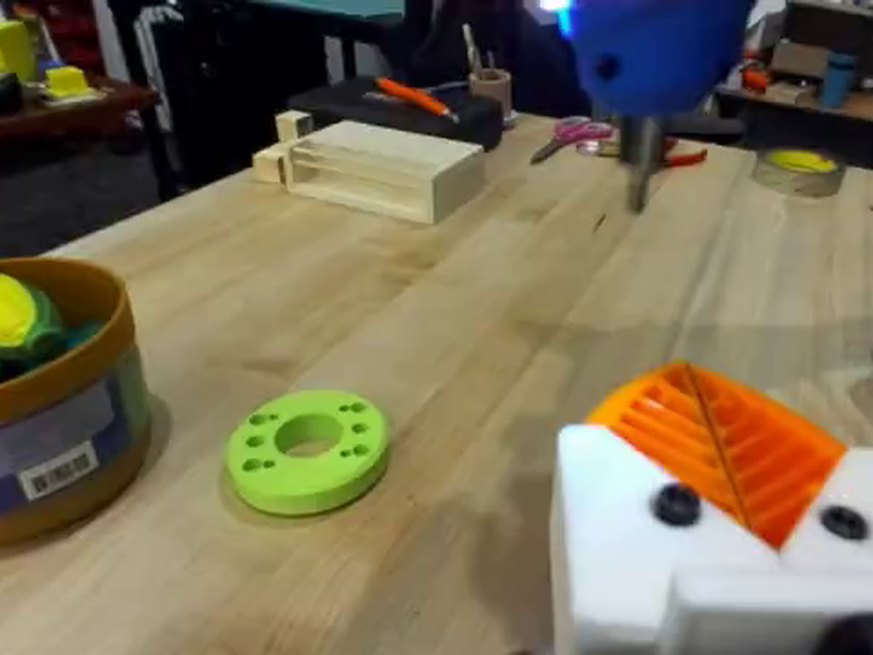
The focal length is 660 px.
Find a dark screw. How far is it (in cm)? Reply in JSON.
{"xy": [675, 501], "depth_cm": 11.2}
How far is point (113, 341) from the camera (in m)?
0.323
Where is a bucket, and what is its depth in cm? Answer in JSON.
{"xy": [50, 430], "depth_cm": 30.3}
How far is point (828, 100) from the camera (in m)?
2.187
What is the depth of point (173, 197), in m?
2.628
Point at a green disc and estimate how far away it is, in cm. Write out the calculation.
Pixel: (308, 444)
Edges: (226, 453), (386, 453)
Size in pixels = 386 − 226 = 160 px
Real size ≈ 8.6 cm
Distance = focal length × real size ÷ size in pixels = 660 × 8.6 ÷ 160 = 35.5 cm
